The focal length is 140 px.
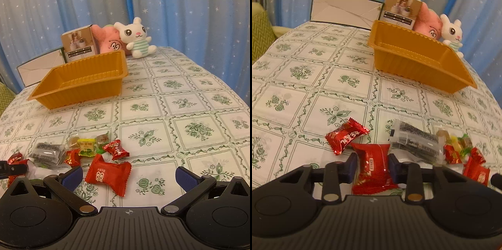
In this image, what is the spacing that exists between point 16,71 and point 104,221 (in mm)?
1537

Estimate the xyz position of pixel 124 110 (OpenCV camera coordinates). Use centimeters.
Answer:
(0.0, -3.1, 30.8)

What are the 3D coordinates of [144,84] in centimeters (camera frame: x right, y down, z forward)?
(5.2, -11.3, 38.3)

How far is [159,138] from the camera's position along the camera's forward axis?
0.237 metres

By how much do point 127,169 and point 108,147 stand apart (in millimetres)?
54

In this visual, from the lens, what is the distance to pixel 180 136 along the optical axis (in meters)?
0.231

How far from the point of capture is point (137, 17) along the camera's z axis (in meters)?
0.504

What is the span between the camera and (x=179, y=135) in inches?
9.20

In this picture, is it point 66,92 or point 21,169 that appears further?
point 66,92

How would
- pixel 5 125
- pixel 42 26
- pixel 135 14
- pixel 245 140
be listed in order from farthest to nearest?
pixel 42 26 > pixel 135 14 > pixel 5 125 > pixel 245 140

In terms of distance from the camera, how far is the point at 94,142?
248 millimetres

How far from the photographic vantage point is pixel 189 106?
0.286 m

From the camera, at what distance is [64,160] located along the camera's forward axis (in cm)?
22.2

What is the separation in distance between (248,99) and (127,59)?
0.956m

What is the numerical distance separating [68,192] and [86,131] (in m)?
0.221

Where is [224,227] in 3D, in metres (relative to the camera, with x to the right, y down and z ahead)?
(0.039, 0.039, 0.035)

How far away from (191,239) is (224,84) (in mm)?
433

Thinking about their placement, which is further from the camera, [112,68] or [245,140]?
[112,68]

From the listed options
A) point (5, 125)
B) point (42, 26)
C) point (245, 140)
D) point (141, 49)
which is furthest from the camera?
point (42, 26)

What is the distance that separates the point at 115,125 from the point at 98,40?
18.25 inches

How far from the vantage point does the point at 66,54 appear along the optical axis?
552mm

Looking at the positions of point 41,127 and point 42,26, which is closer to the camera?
point 41,127

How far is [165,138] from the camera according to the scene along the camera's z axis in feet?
0.769
